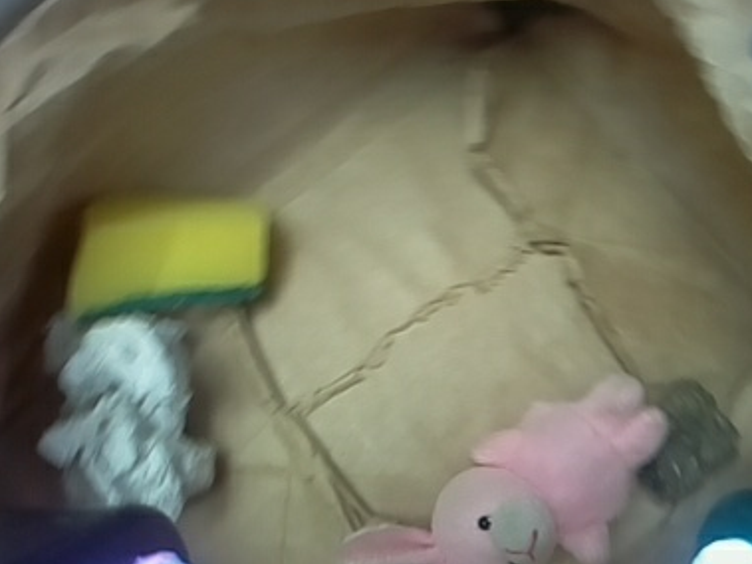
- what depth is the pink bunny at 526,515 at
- 18.3 cm
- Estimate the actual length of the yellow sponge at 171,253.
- 5.8 cm
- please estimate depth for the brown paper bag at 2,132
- 13.4 cm
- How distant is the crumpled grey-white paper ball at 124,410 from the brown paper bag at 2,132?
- 7.8 cm
